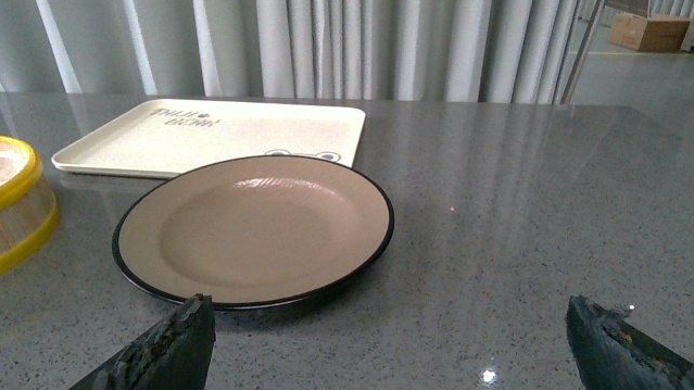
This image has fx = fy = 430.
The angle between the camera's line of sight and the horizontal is 29°.
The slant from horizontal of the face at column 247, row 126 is 1°.
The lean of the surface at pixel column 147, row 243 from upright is 59°.
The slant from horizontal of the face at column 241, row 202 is 16°.
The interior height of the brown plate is 0.037 metres.
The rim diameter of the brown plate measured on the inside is 0.205 metres.
